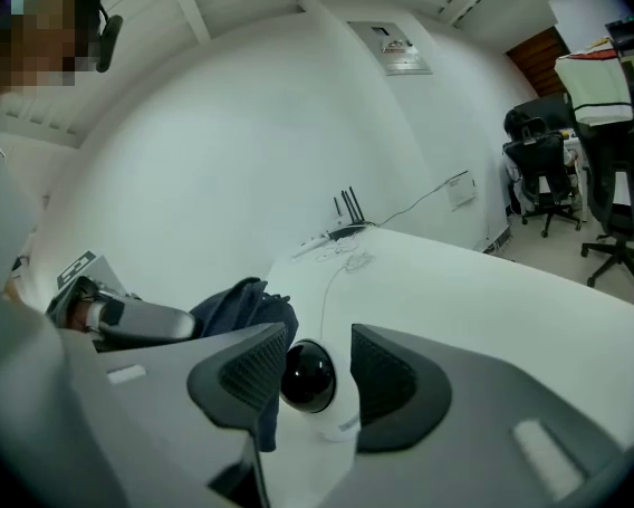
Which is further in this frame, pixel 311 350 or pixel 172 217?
pixel 172 217

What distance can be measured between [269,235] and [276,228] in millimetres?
60

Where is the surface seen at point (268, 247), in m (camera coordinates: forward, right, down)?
(1.046, -0.308, -0.041)

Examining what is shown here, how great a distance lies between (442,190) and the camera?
0.893 metres

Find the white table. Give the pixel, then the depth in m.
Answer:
[469,286], 0.221 m

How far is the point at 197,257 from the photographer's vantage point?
1.001m

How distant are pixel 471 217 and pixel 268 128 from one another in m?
1.544

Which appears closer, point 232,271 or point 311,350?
point 311,350

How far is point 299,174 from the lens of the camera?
96.9 cm

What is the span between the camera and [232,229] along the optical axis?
0.993m

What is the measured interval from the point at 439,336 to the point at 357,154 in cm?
109.4

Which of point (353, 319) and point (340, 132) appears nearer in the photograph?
point (353, 319)

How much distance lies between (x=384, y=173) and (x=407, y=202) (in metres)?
0.262

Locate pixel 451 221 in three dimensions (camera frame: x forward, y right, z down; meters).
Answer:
(0.950, 0.918, -0.209)

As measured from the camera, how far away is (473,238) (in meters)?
0.996

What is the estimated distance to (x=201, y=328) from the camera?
0.096 metres

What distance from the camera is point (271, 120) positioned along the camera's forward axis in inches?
33.95

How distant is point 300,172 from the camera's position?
38.07 inches
